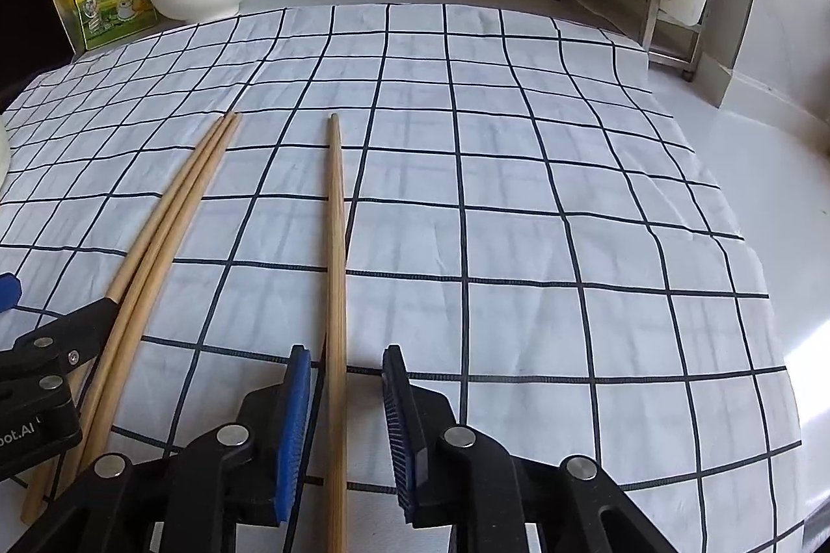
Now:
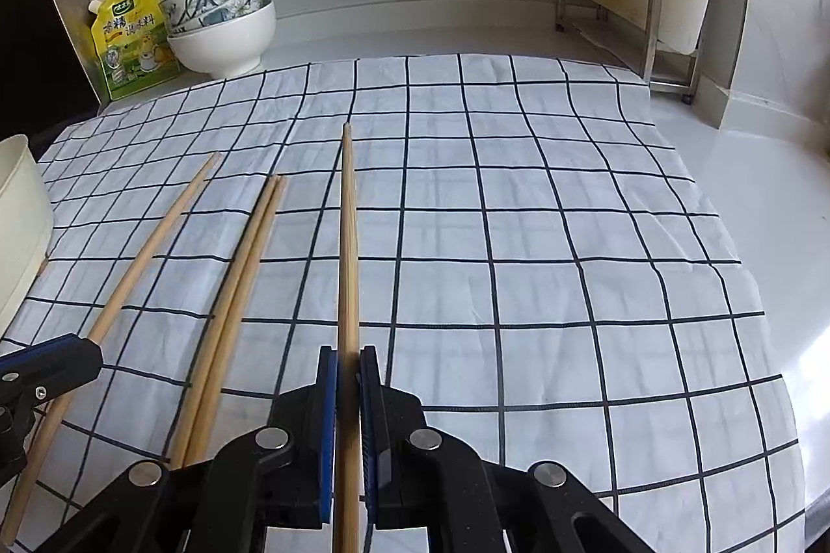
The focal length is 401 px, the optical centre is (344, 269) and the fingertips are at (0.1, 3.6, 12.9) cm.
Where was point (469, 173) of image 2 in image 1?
[444, 116]
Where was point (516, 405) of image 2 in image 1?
[483, 374]
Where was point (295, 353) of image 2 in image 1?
[227, 297]
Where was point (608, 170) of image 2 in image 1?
[600, 127]
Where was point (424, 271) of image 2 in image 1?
[383, 213]
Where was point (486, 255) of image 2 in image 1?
[457, 200]
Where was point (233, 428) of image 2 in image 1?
[152, 385]
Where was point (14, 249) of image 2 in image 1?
out of view
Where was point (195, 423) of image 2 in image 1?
[110, 371]
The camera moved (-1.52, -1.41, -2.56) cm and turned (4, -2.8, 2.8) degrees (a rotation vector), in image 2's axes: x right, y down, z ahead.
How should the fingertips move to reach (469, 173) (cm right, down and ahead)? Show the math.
Match in image 1: (444, 116)
Lens distortion: too large to triangulate
Depth by eye: about 23.7 cm
Right of the camera: about 7.8 cm
Down from the camera: about -6.0 cm
Offset = (right, down, depth) - fingertips = (7.8, -6.0, 23.7) - (0.1, 3.6, 12.9) = (7.7, -9.6, 10.8) cm
Between the fingers? no
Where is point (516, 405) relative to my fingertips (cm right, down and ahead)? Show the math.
Match in image 1: (483, 374)
Lens distortion: too large to triangulate
Depth by eye: about 14.2 cm
Right of the camera: about 6.8 cm
Down from the camera: about 5.4 cm
Offset = (right, down, depth) - fingertips = (6.8, 5.4, 14.2) - (0.1, 3.6, 12.9) = (6.7, 1.8, 1.3) cm
Between the fingers? no
